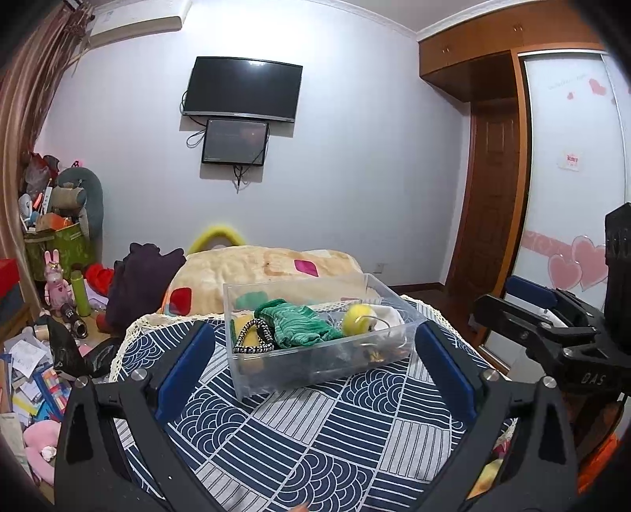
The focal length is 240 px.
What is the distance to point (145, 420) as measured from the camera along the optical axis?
4.3 centimetres

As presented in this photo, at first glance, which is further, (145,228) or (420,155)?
(420,155)

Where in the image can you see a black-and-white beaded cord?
[252,341]

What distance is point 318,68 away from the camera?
4.406 ft

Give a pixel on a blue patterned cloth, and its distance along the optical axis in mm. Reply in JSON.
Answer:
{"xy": [316, 433], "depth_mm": 203}

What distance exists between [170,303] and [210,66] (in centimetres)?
142.7

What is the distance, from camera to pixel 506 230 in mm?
1558

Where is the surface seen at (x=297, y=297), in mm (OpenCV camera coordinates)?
(-31, 71, 401)

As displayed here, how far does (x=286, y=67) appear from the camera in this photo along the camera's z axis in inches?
48.22

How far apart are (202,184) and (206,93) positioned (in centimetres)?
59.9

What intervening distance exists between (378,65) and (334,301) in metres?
1.949

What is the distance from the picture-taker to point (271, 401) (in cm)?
23.9

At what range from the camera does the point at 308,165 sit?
1566mm

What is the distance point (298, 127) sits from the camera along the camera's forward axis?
1.455 meters

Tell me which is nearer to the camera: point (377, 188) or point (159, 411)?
point (159, 411)

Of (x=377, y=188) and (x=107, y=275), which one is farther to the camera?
(x=377, y=188)

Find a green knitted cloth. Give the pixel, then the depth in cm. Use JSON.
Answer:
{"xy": [300, 323], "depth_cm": 25.5}

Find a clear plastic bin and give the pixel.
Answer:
(316, 364)

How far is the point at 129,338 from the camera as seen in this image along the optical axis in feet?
0.982

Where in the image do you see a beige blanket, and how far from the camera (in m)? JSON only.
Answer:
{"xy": [256, 272], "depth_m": 0.776}

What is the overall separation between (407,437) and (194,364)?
9.34 inches

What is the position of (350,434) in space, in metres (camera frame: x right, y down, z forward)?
(0.036, 0.189, 0.203)

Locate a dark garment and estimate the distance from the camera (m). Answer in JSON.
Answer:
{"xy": [142, 276], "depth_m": 0.621}
